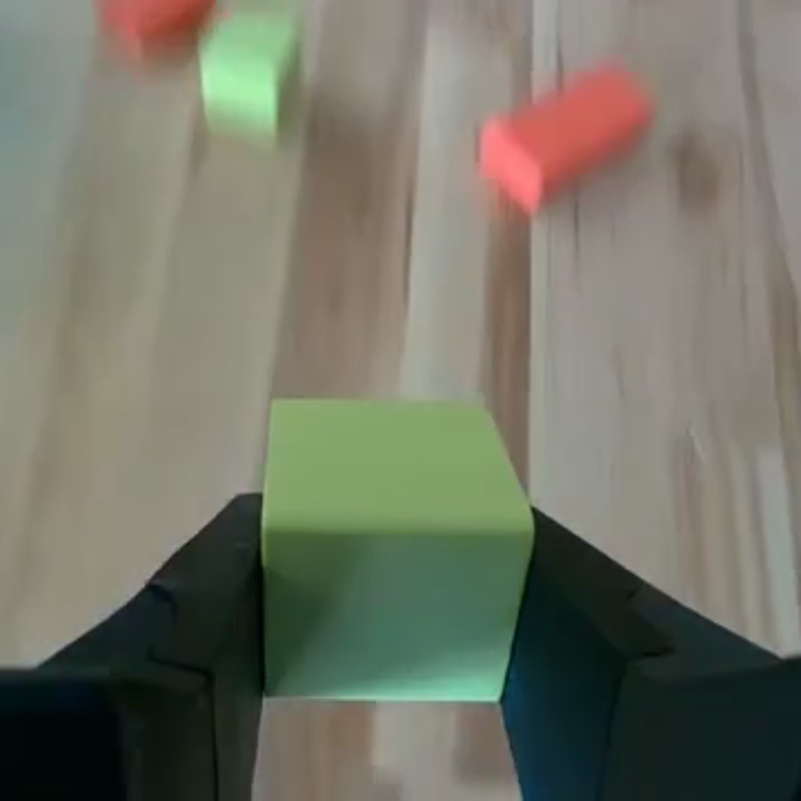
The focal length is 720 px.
Q: If the camera moved only as far as the orange bar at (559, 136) is away, would it still fall short of the light green cube at (397, 526)?
A: no
Q: To pass between the orange bar and the light green cube at (397, 526) without going around either, which side of the orange bar should the fingers skim past, left or right?
A: left
Q: Which image half, right or left, should the arm drop a lid in so it is on the other side from the orange bar?
A: left
Q: Is it correct to say that the orange bar sits farther from the camera than the light green cube at (397, 526)?
A: yes
Q: If someone viewed this photo upside down, would the orange bar look higher than the light green cube at (397, 526) to them?
A: no
